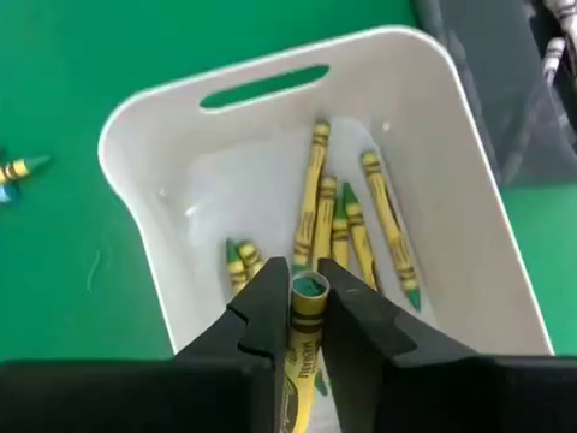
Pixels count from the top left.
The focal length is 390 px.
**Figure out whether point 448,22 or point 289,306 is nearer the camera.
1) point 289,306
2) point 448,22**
1

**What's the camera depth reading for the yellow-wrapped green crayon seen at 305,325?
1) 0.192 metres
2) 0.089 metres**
2

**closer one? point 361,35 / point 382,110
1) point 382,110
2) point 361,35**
2

